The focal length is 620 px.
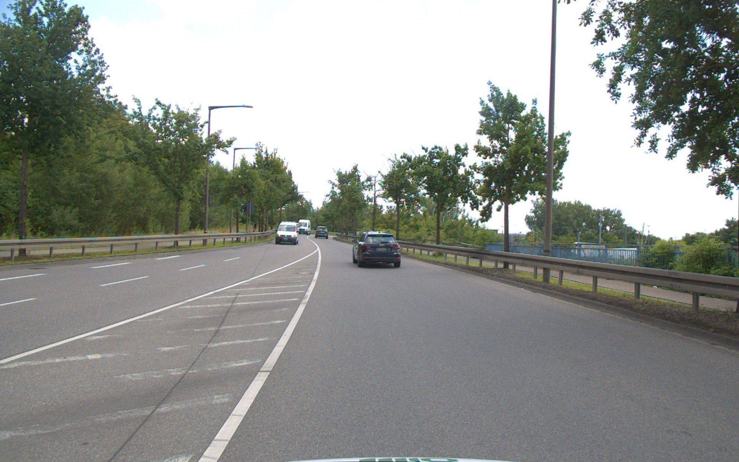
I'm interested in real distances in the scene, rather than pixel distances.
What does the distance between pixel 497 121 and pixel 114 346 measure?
17.7 metres

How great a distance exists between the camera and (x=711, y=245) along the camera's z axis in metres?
15.9

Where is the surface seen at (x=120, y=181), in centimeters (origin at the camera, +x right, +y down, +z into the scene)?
(-1555, -262, 3786)

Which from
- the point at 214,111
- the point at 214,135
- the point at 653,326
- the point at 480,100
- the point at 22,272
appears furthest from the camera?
the point at 214,111

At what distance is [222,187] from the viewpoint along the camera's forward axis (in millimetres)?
45655

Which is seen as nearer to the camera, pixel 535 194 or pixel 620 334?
pixel 620 334

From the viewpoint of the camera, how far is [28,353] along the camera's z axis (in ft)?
25.2

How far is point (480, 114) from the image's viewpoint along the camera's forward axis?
23.0m

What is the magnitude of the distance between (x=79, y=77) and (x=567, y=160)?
728 inches

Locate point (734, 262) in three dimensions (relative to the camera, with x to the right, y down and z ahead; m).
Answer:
(8.81, 0.83, 15.25)

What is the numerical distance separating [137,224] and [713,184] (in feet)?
132

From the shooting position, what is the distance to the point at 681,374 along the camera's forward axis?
692cm

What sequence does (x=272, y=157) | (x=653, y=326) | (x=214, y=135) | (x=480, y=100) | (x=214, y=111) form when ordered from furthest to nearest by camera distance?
(x=272, y=157)
(x=214, y=111)
(x=214, y=135)
(x=480, y=100)
(x=653, y=326)

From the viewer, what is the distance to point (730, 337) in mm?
8794

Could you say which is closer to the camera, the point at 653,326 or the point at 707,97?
the point at 653,326

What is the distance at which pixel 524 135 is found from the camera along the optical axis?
863 inches

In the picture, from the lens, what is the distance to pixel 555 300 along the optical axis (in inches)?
571

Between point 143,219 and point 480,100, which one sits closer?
point 480,100

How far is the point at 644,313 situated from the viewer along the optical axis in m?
11.2

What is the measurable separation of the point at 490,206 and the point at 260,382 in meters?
19.5

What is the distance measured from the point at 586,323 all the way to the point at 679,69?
5.15m

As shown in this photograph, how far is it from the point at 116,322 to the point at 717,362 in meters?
8.85

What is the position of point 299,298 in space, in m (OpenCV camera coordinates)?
(-1.73, 1.55, 14.09)
